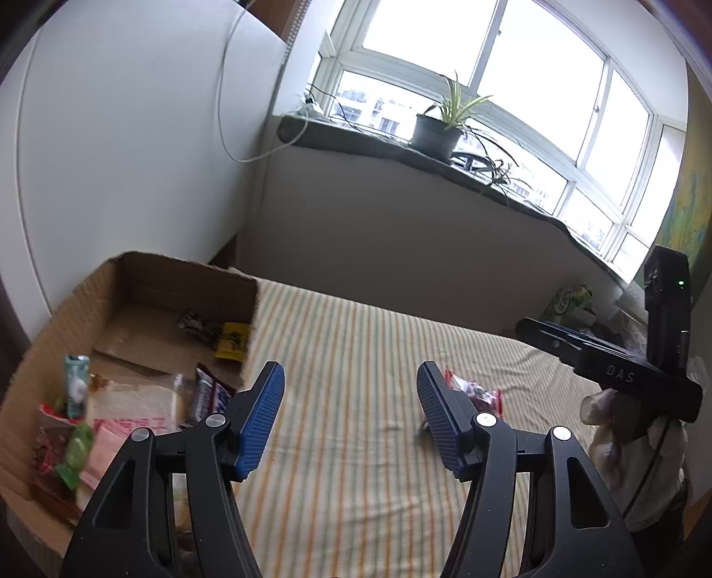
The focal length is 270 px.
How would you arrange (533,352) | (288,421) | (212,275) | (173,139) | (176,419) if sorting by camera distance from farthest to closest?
(533,352) > (173,139) > (212,275) > (288,421) > (176,419)

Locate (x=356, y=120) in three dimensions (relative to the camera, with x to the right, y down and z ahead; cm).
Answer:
(2.8, -88.9, 118.7)

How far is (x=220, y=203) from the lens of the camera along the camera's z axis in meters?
0.51

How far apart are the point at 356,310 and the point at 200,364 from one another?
0.20m

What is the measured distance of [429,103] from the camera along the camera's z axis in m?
1.12

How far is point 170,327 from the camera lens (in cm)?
22.5

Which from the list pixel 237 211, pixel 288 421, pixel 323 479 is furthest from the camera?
pixel 237 211

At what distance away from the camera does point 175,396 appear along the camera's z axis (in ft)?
0.46

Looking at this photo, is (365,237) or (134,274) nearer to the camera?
(134,274)

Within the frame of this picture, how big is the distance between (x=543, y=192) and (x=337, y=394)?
1.80m

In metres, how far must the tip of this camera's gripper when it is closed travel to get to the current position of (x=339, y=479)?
0.11

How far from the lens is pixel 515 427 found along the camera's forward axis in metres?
0.26

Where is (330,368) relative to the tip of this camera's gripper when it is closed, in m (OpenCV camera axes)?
(-0.019, 0.037, 0.131)

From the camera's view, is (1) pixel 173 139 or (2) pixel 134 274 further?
(1) pixel 173 139

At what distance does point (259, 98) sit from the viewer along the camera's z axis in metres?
0.46

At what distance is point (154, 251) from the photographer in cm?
32.1

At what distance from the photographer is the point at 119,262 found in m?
0.20

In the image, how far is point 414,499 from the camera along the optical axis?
171 millimetres

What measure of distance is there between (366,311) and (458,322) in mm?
666

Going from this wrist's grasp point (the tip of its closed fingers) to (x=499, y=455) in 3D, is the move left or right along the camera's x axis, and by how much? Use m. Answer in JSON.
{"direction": "right", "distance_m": 0.040}

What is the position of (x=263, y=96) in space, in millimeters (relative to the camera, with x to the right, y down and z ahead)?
(-199, -454, 480)

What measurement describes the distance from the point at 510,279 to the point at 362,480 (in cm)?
83.9

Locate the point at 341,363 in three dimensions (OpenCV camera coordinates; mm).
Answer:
(-10, 68, 270)

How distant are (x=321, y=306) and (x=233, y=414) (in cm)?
25.5

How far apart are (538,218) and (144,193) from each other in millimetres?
945

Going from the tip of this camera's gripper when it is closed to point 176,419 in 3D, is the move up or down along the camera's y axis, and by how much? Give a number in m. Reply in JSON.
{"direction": "down", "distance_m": 0.040}

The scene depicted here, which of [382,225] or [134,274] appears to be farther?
[382,225]
